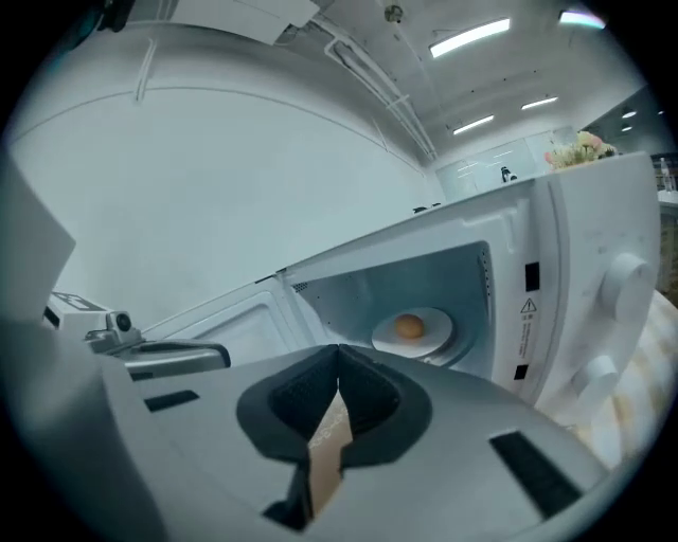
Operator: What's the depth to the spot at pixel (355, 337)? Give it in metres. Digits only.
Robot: 0.350
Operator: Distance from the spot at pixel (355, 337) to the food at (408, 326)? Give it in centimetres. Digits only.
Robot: 13.5
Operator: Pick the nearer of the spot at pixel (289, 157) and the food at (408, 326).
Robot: food at (408, 326)
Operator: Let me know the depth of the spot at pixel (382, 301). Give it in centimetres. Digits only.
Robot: 45.0
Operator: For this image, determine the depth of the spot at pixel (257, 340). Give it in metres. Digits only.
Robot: 0.239
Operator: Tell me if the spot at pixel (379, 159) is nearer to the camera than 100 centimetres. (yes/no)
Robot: No
